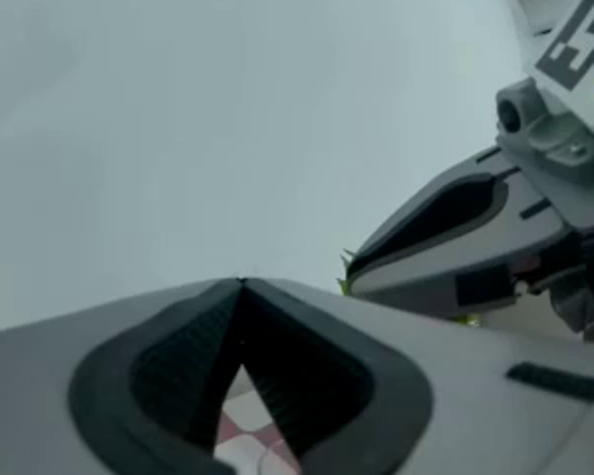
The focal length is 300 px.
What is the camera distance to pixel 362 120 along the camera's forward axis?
0.598 meters

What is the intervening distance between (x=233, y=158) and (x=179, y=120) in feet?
0.333

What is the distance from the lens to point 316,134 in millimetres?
530

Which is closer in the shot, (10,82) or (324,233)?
(10,82)

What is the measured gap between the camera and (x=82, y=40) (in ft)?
0.896

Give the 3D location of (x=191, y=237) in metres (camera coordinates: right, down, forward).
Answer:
(-0.148, 0.005, 0.421)

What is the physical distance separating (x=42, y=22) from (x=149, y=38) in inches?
6.22

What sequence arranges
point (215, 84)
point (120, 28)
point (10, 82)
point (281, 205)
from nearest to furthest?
1. point (10, 82)
2. point (120, 28)
3. point (215, 84)
4. point (281, 205)

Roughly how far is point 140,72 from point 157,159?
130mm

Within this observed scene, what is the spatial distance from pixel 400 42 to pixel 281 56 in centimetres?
41.2

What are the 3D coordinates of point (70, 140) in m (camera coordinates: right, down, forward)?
(-0.284, -0.106, 0.297)

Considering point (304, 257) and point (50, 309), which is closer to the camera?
point (50, 309)

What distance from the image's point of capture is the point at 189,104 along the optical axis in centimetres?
38.4

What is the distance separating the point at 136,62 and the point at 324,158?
1.197ft

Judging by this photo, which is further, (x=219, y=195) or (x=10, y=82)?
(x=219, y=195)

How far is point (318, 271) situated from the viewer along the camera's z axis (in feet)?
1.868

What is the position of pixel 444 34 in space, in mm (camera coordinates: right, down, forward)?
(521, -616, 816)

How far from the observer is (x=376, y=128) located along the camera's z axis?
62.7 cm

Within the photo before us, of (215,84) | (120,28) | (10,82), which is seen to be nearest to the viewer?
(10,82)

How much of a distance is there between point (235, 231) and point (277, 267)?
3.83 inches

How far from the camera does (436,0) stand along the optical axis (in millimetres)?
795

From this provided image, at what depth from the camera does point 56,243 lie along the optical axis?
12.14 inches

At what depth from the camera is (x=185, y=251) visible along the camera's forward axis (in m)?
0.418
